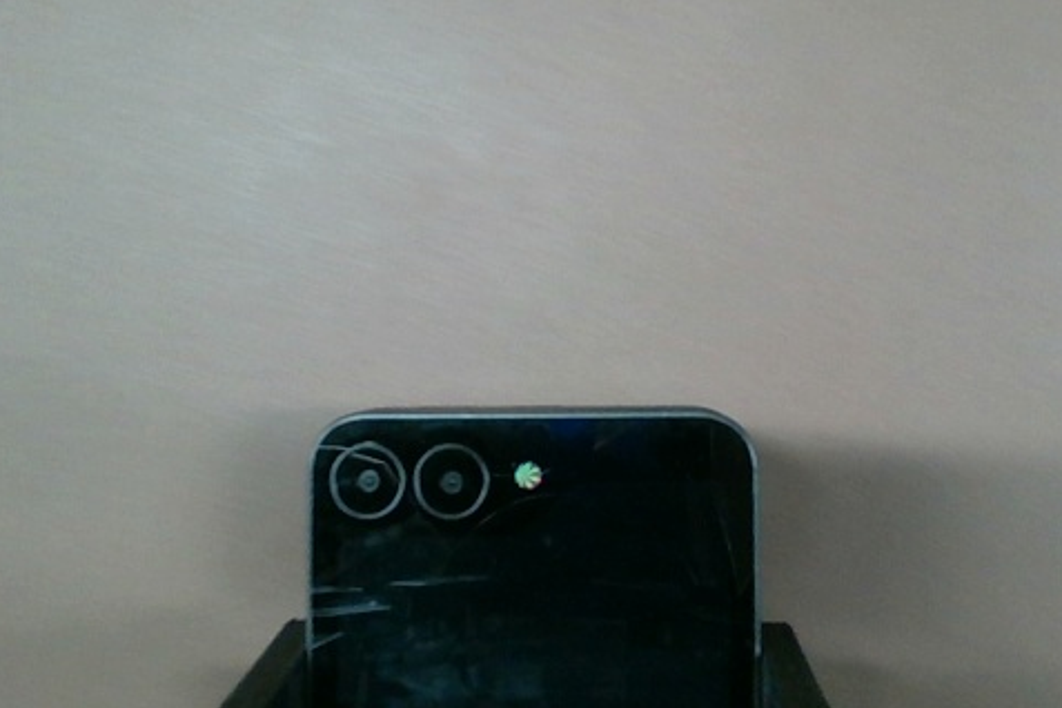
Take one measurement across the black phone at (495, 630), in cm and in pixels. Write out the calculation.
Real size ≈ 6.9 cm
Endpoints: (308, 630), (758, 630)
Size in the image = 758 − 308 = 450 px
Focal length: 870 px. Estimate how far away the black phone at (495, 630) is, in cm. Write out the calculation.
Depth = focal length × real size / size in the image = 870 × 6.9 / 450 = 13.3 cm
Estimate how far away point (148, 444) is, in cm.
16.6
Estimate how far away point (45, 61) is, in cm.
16.5
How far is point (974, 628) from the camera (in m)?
0.17
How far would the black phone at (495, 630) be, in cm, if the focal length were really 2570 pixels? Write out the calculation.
Depth = focal length × real size / size in the image = 2570 × 6.9 / 450 = 39.4 cm
